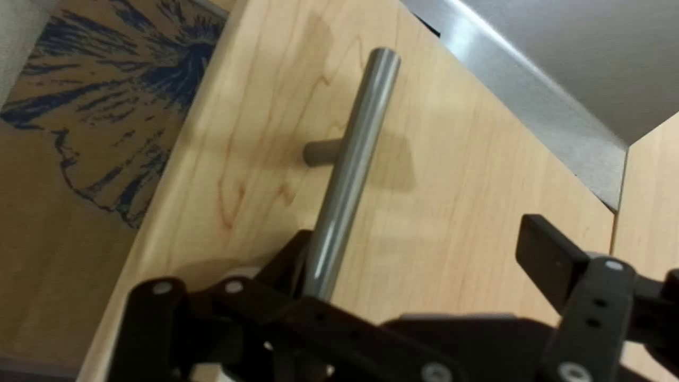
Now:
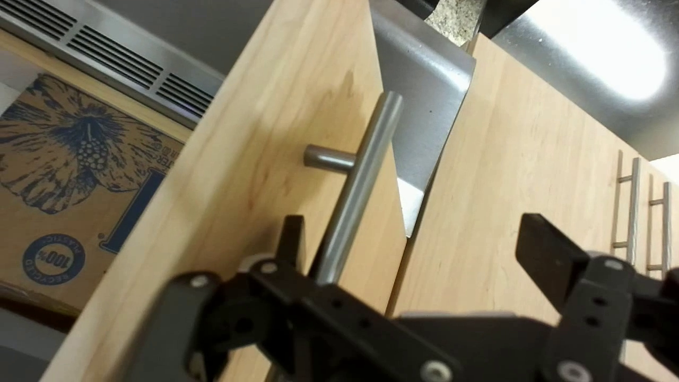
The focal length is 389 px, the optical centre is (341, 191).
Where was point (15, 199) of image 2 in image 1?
[110, 218]
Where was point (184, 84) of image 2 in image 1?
out of view
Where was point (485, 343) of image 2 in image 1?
on the gripper
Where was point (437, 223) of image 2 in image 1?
[636, 187]
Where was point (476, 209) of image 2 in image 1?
[666, 164]
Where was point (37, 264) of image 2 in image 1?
hidden
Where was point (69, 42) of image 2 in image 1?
out of view
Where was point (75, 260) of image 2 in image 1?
hidden
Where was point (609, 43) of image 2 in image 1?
out of view
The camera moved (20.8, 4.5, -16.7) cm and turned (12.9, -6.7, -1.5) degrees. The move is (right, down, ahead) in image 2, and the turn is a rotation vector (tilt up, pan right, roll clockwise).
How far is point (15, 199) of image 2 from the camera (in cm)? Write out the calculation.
Same point in image 1: (110, 218)
Lens distortion: small
With the camera's turn undone = (110, 218) rotated by (-12.9, 6.7, 1.5) degrees = (159, 299)
Parallax in x = 159 - 15 = 144 px
Pixels from centre = 159 - 341 = -182 px
Depth = (focal length * move right - pixels from centre * move ahead) / parallax = (389 * 20.8 - (-182) * (-16.7)) / 144 = (8091.2 - 3039.4) / 144 = 5051.8 / 144 = 35.1 cm
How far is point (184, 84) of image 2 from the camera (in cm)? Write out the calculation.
Same point in image 1: out of view, so can't triangulate
Depth ≈ 41.0 cm
